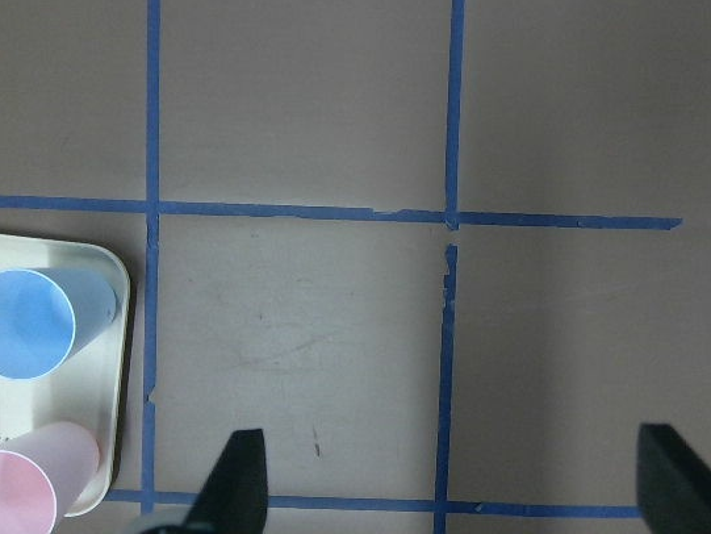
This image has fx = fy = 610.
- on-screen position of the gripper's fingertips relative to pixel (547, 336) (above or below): below
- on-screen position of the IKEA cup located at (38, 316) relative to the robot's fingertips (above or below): above
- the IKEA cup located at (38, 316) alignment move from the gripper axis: 29 cm to the left, 5 cm down
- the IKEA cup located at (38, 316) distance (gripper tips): 42 cm
